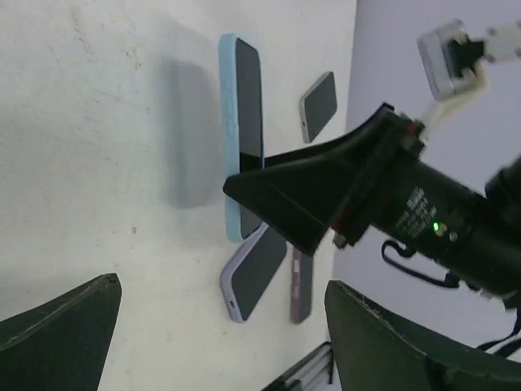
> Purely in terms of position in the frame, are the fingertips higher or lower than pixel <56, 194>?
lower
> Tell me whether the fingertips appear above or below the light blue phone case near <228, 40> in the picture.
below
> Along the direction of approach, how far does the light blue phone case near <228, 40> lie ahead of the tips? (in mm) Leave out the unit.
182
